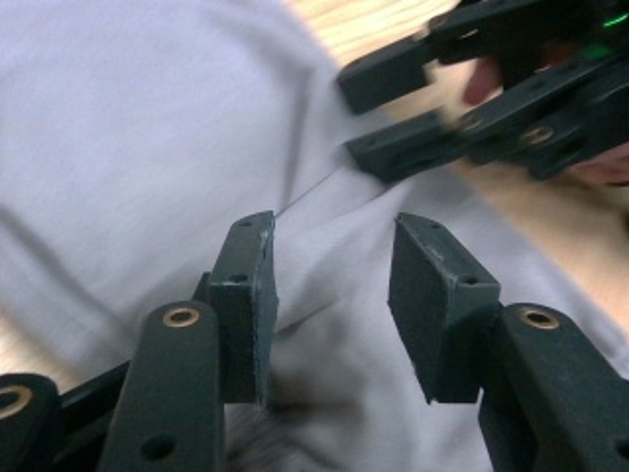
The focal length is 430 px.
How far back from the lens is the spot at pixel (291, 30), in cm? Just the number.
21.6
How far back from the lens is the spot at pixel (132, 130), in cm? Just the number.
15.8
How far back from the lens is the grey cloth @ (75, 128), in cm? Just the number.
14.9
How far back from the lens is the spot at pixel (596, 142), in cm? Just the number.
13.6
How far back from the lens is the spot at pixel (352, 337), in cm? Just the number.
12.4
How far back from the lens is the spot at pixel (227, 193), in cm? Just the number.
15.9
